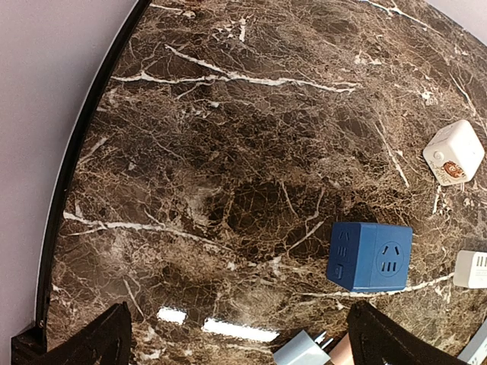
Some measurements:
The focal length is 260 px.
Prompt: Would pushing the white cube adapter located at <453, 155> to the right, as seen from the camera, move it toward the dark blue socket cube located at <369, 252>?
Response: no

Prompt: Scanning the image from left to right, is the dark blue socket cube located at <369, 252> passed before the white cube adapter?
Response: yes

Prompt: Reading the picture as a north-up map, is the white cube adapter further north than the dark blue socket cube located at <369, 252>?
Response: yes

